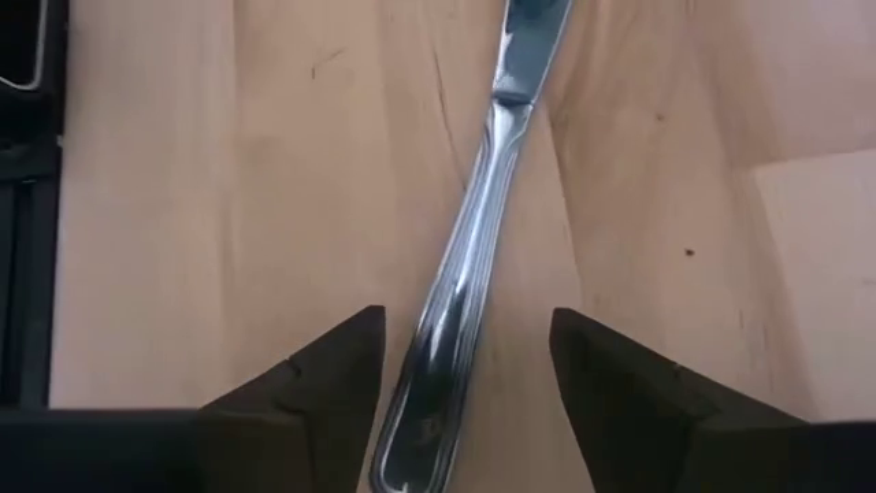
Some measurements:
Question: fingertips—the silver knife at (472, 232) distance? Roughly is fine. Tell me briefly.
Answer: Estimated at 1 in.

